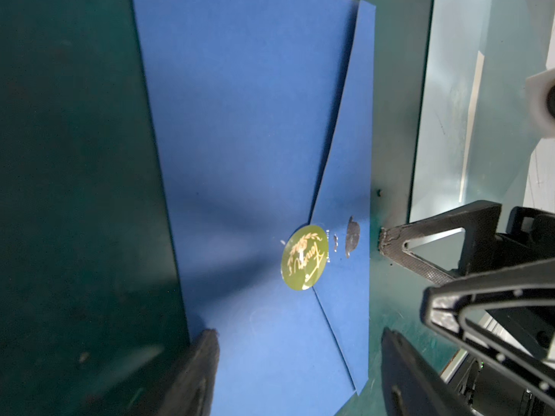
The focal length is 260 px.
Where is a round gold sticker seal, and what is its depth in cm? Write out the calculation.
Position in the image: (307, 246)
Edge pixels: (297, 289), (313, 225)
Size in the image = √((313 − 297)² + (289 − 225)²) = 66 px
Physical size ≈ 3.0 cm
Depth = focal length × physical size ÷ size in the image = 260 × 3.0 ÷ 66 = 11.8 cm
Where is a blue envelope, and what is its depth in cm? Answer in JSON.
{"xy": [258, 50], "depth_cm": 9.4}
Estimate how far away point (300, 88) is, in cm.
10.9
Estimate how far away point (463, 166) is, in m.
0.248
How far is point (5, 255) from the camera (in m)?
0.060
